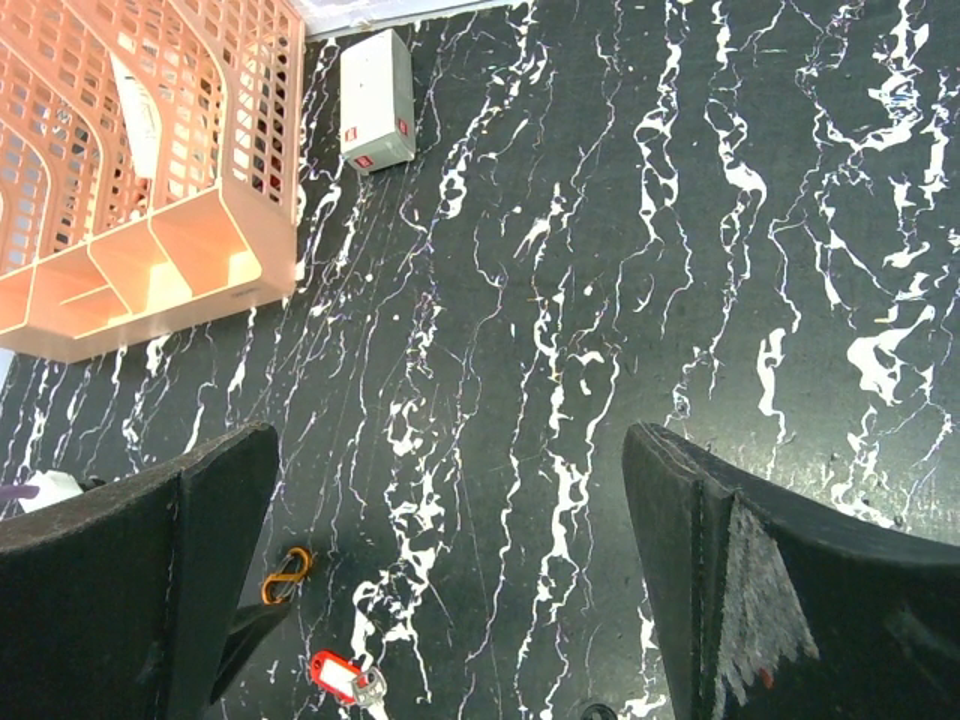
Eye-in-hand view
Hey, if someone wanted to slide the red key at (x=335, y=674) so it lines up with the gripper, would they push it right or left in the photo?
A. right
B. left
A
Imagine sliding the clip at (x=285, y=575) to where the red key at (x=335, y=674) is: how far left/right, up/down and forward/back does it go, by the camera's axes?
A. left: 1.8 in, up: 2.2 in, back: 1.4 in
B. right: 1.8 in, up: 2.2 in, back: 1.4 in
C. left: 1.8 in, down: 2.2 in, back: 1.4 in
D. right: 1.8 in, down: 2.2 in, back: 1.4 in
D
